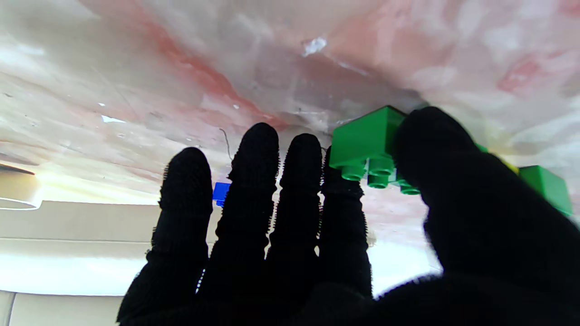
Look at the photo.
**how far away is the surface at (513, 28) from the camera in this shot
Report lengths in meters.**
Approximately 0.062 meters

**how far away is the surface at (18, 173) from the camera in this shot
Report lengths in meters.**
Approximately 0.405 meters

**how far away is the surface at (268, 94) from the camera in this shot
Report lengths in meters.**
Approximately 0.105 meters

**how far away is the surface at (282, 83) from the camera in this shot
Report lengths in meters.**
Approximately 0.097 meters

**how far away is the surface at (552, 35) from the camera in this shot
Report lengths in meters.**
Approximately 0.062 meters

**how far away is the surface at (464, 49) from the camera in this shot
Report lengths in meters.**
Approximately 0.070 meters

